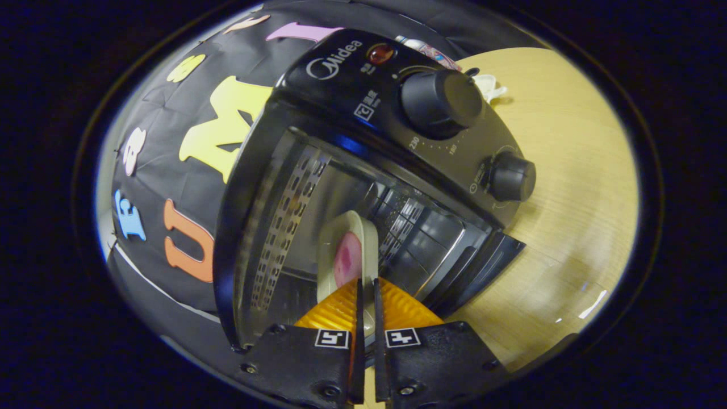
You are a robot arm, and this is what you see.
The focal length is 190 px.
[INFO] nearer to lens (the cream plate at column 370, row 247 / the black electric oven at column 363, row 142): black electric oven
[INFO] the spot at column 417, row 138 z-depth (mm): 73
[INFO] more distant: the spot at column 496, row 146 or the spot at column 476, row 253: spot at column 476, row 253
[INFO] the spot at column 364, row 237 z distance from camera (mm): 149
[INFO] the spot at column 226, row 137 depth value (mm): 402
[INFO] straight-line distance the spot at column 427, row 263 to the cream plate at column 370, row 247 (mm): 63
